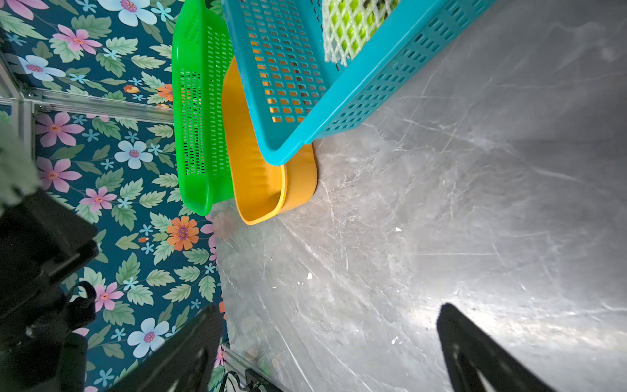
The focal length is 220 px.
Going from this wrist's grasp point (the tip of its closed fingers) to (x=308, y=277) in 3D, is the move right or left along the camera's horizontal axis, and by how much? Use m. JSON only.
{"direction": "left", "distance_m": 0.023}

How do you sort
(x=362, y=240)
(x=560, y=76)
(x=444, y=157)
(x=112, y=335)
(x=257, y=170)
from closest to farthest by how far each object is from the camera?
(x=560, y=76)
(x=444, y=157)
(x=362, y=240)
(x=257, y=170)
(x=112, y=335)

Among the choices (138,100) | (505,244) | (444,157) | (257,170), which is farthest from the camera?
(138,100)

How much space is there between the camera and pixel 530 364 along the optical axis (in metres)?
0.157

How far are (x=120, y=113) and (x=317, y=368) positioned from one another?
0.856 m

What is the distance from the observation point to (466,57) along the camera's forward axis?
0.174 m

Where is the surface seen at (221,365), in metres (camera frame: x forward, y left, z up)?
(0.704, 0.327, -0.524)

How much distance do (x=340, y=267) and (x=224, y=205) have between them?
455 mm

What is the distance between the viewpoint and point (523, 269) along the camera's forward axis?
15.7 cm

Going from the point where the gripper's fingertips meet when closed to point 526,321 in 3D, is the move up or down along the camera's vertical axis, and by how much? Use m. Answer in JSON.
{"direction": "down", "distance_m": 0.037}

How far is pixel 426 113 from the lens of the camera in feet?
0.656

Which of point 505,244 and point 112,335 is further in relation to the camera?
point 112,335

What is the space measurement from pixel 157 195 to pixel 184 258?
0.686 feet

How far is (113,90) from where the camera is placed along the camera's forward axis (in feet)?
2.121

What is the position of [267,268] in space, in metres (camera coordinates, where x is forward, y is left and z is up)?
(0.447, 0.112, -0.146)

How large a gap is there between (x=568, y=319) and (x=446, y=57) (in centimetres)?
19.6

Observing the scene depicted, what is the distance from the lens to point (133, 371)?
0.198 feet

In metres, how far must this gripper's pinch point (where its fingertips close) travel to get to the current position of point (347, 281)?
0.200

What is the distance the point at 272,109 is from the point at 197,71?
0.459 m

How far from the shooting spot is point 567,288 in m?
0.141

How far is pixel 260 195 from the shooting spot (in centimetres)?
39.2

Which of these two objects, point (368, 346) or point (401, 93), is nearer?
point (401, 93)

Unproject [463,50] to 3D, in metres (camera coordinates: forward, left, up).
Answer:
(0.175, -0.112, 0.105)

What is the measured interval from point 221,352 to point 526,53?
931mm

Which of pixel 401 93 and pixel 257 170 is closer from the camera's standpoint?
pixel 401 93

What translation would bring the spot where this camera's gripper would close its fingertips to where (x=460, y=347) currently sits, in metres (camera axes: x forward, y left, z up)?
(-0.016, -0.049, -0.002)

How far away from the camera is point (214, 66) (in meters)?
0.378
